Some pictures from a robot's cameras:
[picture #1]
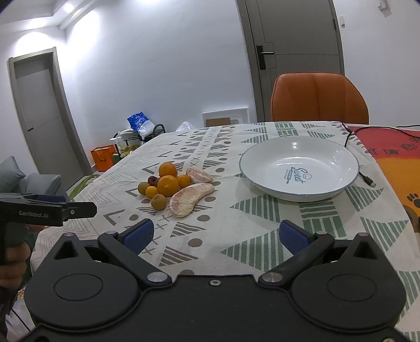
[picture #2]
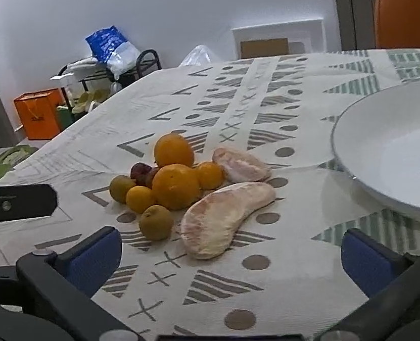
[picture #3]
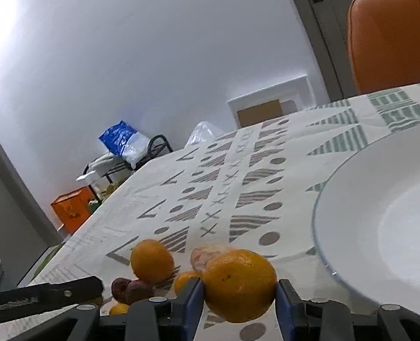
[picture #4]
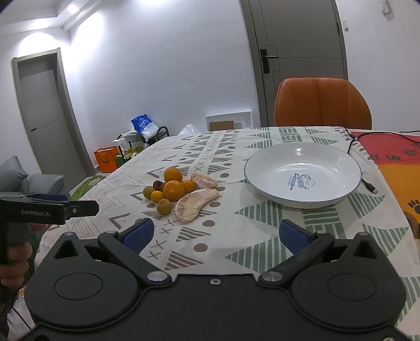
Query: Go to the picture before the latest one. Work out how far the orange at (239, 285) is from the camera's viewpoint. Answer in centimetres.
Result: About 12.3 centimetres
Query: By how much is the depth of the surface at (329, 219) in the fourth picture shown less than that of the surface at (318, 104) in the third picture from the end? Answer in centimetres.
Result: 18.4 centimetres
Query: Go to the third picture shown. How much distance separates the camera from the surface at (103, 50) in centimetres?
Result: About 189.5 centimetres
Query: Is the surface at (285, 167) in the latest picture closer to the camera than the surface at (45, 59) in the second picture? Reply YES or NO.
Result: YES
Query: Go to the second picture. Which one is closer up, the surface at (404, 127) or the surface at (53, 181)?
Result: The surface at (404, 127)
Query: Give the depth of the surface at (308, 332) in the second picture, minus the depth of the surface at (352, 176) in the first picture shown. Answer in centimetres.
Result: -4.8 centimetres
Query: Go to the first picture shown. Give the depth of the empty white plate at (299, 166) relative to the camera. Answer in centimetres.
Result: About 34.3 centimetres
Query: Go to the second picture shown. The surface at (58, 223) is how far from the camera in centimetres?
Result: About 33.7 centimetres
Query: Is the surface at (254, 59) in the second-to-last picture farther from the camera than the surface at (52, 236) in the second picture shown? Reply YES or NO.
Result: YES
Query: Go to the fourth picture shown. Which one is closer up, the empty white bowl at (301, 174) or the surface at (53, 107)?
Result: The empty white bowl at (301, 174)
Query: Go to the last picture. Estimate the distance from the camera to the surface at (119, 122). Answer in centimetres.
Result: About 219.8 centimetres
